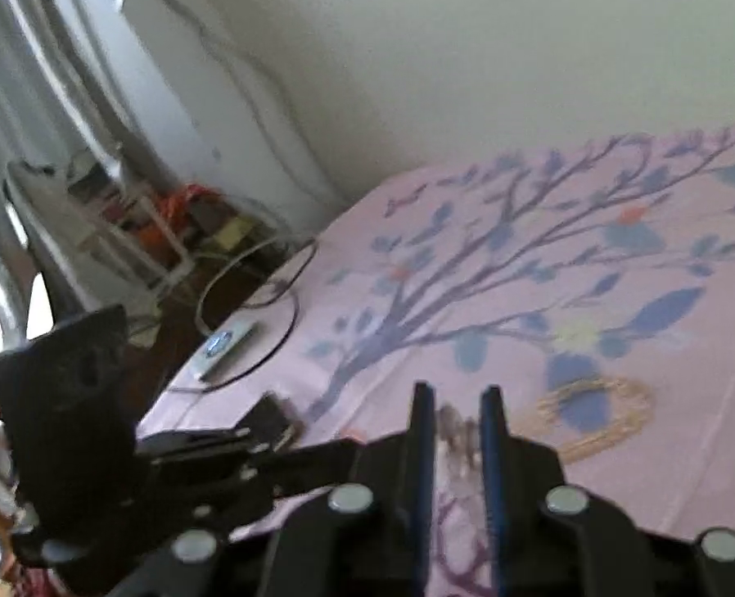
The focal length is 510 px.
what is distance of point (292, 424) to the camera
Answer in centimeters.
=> 40.7
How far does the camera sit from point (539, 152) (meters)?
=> 0.553
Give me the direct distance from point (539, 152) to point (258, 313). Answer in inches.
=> 16.1
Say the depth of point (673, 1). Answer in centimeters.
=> 31.1
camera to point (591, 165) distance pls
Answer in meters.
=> 0.473
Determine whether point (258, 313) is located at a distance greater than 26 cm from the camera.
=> Yep
